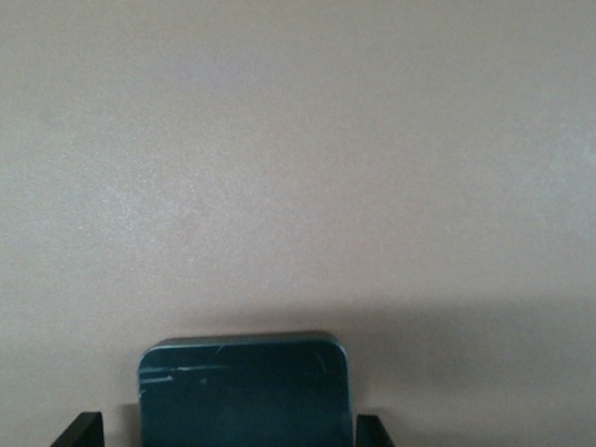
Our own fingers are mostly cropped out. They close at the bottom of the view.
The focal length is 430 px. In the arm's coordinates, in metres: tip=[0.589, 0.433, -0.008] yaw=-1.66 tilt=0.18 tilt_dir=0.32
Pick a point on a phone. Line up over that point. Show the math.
Phone: at (248, 419)
Spot straight below the gripper: (233, 425)
Offset right in the picture ≈ 0.007 m
Offset up in the picture ≈ 0.009 m
Picture right, in the arm's axes = (cos(yaw), sin(yaw)) = (cos(-1.66), sin(-1.66)) = (-0.089, -0.996)
Picture up, in the arm's axes = (-sin(yaw), cos(yaw)) = (0.996, -0.089)
Move = offset right × picture right + offset up × picture up = 0.007 × (-0.089, -0.996) + 0.009 × (0.996, -0.089) = (0.008, -0.008) m
Target = tip + move = (0.589, 0.433) + (0.008, -0.008) = (0.597, 0.425) m
Distance to move = √(0.008² + (-0.008)²) = 0.011 m
Lined up to begin with (within 0.02 m)? 0.011 < 0.02, so yes
